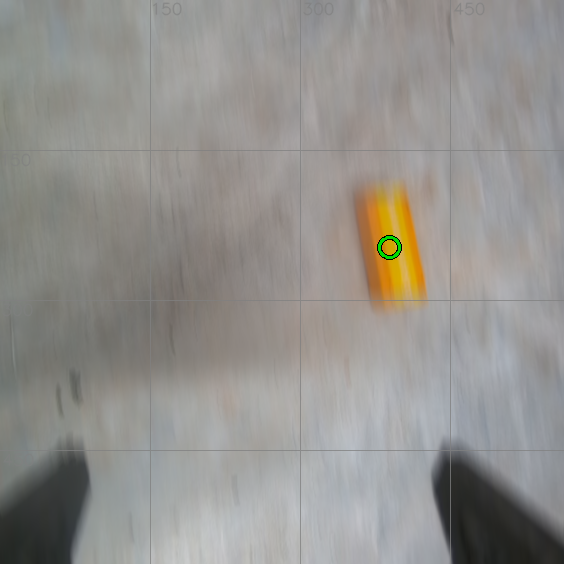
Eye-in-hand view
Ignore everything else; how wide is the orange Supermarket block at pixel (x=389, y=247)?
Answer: I'd estimate 32 mm.
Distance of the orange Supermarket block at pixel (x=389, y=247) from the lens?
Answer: Depth: 212 mm.
